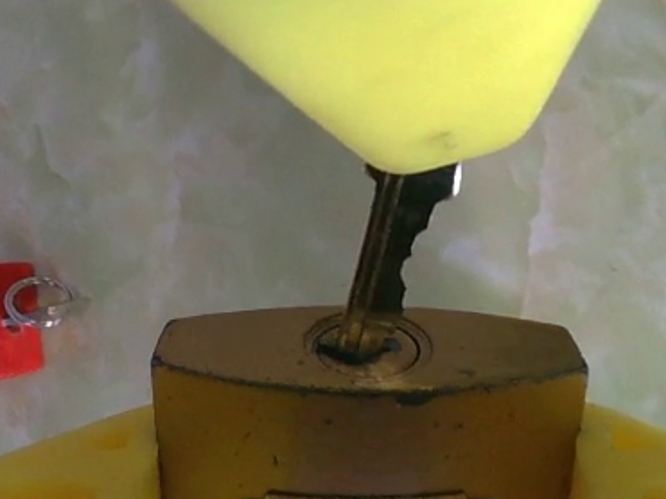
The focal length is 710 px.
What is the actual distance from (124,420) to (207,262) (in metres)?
0.146

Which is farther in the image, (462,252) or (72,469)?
(462,252)

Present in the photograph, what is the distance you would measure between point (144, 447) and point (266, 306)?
143 mm

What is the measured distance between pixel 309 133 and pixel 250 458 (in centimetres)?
15.3

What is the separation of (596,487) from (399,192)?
0.036m

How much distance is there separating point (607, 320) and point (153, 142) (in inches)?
6.08

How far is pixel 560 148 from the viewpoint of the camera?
189mm

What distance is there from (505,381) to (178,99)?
0.616 ft

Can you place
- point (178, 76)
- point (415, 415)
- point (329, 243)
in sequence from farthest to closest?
point (178, 76) → point (329, 243) → point (415, 415)

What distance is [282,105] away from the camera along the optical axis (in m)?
0.222

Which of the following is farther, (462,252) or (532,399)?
(462,252)

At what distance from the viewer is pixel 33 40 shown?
0.261 m

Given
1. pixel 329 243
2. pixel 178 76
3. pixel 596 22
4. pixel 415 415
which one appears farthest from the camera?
pixel 178 76

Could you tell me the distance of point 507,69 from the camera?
5.4cm

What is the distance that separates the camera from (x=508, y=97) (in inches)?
2.32

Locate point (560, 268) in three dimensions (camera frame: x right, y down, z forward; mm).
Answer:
(62, 5, 190)

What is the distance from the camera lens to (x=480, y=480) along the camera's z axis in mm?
78

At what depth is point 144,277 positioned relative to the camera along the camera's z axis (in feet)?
0.794

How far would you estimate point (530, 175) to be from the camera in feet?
0.631

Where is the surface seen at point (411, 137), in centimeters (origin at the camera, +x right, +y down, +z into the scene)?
(0.7, -1.0, 6.1)

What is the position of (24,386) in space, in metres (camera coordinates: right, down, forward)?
(-0.111, 0.049, 0.262)

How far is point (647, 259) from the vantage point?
18.1 centimetres

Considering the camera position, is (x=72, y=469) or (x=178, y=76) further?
(x=178, y=76)
